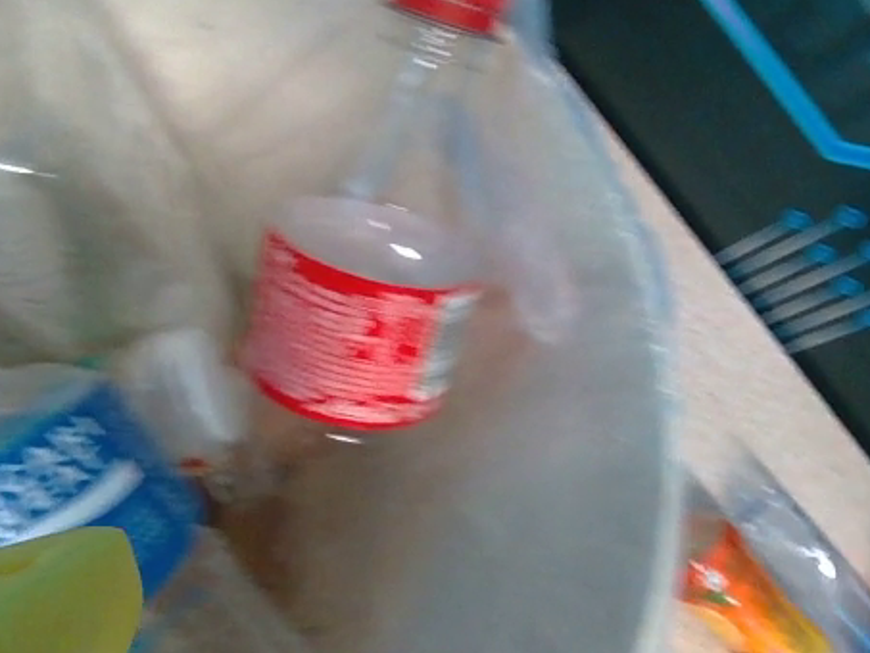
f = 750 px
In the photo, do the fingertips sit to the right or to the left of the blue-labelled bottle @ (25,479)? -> right
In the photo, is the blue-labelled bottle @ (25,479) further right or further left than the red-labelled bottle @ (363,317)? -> left
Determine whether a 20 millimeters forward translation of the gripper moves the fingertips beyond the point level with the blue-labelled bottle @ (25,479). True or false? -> false
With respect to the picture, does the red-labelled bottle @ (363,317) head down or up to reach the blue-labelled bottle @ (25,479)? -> down
